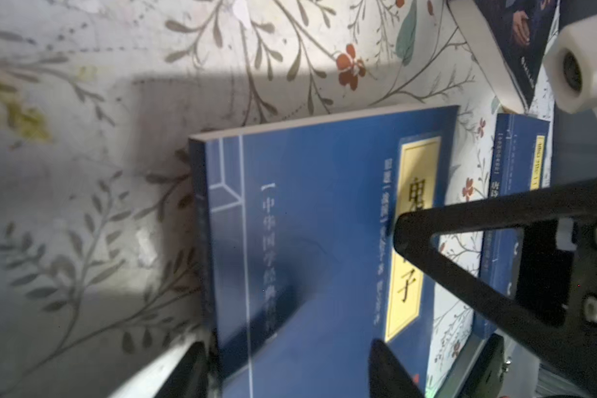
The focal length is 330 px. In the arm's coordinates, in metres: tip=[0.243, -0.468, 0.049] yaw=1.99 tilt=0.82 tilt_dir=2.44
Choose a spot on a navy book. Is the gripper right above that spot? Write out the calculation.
Navy book: at (304, 187)
Going straight down, the gripper lands at: (270, 345)
Gap right in the image: about 0.011 m
Gap up in the image: about 0.045 m
Image right, in the arm's axes = (cos(yaw), sin(yaw)) = (cos(1.99), sin(1.99)) = (-0.407, 0.913)
Image up, in the arm's axes = (-sin(yaw), cos(yaw)) = (-0.913, -0.407)
Move = gap right * image right + gap up * image up = 0.011 * (-0.407, 0.913) + 0.045 * (-0.913, -0.407) = (-0.046, -0.008) m
New position = tip + move = (0.243, -0.468) + (-0.046, -0.008) = (0.197, -0.476) m
Distance to move = sqrt((-0.046)^2 + (-0.008)^2) = 0.047 m
Lined up (within 0.02 m)? 0.047 >= 0.02, so no
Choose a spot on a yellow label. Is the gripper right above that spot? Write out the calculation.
Yellow label: at (417, 153)
Going straight down, the gripper lands at: (270, 345)
Gap right in the image: about 0.076 m
Gap up in the image: about 0.050 m
Image right, in the arm's axes = (cos(yaw), sin(yaw)) = (cos(1.99), sin(1.99)) = (-0.407, 0.913)
Image up, in the arm's axes = (-sin(yaw), cos(yaw)) = (-0.913, -0.407)
Move = gap right * image right + gap up * image up = 0.076 * (-0.407, 0.913) + 0.050 * (-0.913, -0.407) = (-0.077, 0.049) m
New position = tip + move = (0.243, -0.468) + (-0.077, 0.049) = (0.166, -0.419) m
Distance to move = sqrt((-0.077)^2 + 0.049^2) = 0.091 m
Lined up (within 0.02 m)? 0.091 >= 0.02, so no
